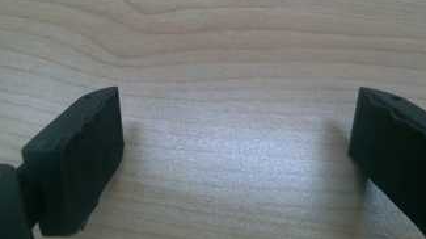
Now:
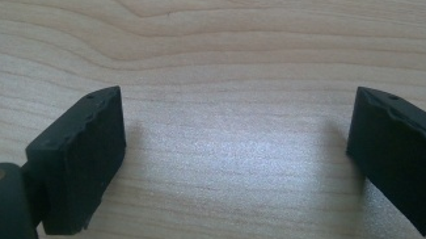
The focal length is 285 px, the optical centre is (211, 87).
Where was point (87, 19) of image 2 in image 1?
[92, 15]
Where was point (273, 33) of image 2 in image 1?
[278, 32]
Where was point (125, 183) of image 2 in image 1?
[128, 179]
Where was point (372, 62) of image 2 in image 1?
[377, 61]
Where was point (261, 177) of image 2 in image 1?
[265, 175]
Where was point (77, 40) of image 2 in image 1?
[82, 36]
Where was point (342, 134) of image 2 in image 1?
[346, 133]
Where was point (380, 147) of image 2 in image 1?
[385, 146]
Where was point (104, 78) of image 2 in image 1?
[108, 74]
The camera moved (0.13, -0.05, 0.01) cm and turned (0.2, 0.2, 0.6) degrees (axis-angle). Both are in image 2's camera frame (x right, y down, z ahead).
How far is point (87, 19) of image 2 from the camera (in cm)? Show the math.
Match in image 1: (92, 15)
Lens distortion: small
With the camera's turn undone = (92, 15) rotated by (-0.2, -0.2, -0.6) degrees = (90, 17)
Shift in x = 90 - 87 = 3 px, too small to triangulate
Estimated depth ~ 13.1 cm
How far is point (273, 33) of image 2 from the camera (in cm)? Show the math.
Match in image 1: (278, 32)
Lens distortion: small
With the camera's turn undone = (278, 32) rotated by (-0.2, -0.2, -0.6) degrees = (276, 32)
Shift in x = 276 - 273 = 3 px, too small to triangulate
Estimated depth ~ 12.7 cm
